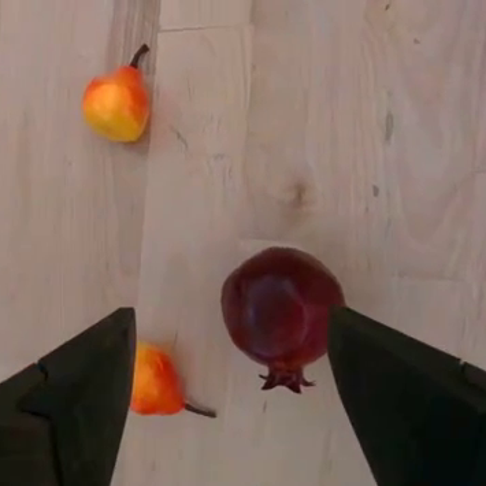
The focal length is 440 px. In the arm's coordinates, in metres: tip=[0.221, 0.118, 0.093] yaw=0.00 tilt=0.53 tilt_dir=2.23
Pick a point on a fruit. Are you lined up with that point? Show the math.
Fruit: pixel (281, 289)
Where the gripper would land: (265, 309)
Error right in the image ≈ 0.005 m
Error up in the image ≈ 0.007 m
Image right, in the arm's axes = (cos(yaw), sin(yaw)) = (cos(0.00), sin(0.00)) = (1.000, 0.000)
Image up, in the arm's axes = (-sin(yaw), cos(yaw)) = (0.000, 1.000)
Move = error right × image right + error up × image up = 0.005 × (1.000, 0.000) + 0.007 × (0.000, 1.000) = (0.005, 0.007) m
Goal = tip + move = (0.221, 0.118) + (0.005, 0.007) = (0.226, 0.125) m
Length of the move = √(0.005² + 0.007²) = 0.009 m
Lined up (within 0.02 m)? 0.009 < 0.02, so yes
